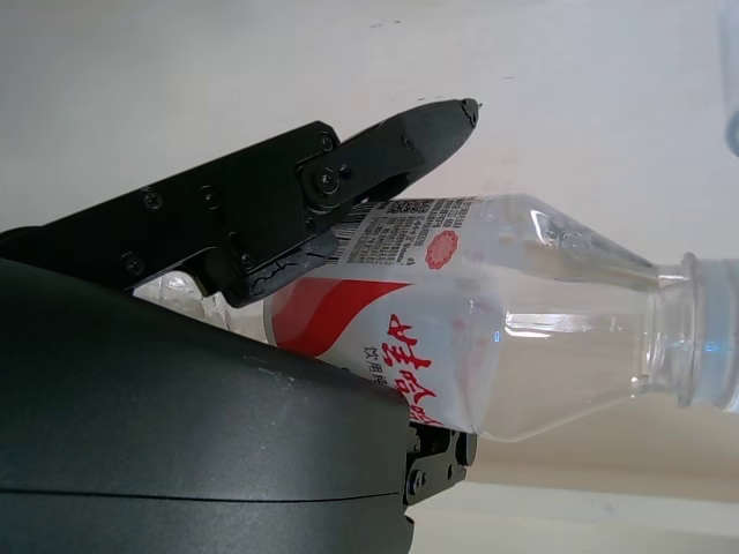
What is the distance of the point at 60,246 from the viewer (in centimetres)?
6.6

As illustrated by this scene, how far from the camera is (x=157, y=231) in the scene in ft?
0.24

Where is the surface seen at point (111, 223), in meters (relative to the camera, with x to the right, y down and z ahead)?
(-0.041, -0.008, 0.069)

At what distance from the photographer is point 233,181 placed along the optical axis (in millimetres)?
80

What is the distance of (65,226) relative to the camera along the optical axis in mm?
66

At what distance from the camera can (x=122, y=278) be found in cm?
7.1

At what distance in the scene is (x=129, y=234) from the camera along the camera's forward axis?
7.1cm

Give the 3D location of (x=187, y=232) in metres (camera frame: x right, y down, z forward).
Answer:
(-0.032, -0.008, 0.076)

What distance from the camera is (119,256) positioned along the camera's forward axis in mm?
70

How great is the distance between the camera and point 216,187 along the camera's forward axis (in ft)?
0.26

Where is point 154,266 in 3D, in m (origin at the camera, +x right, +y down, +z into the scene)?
(-0.036, -0.002, 0.073)

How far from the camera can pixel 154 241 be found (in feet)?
0.24
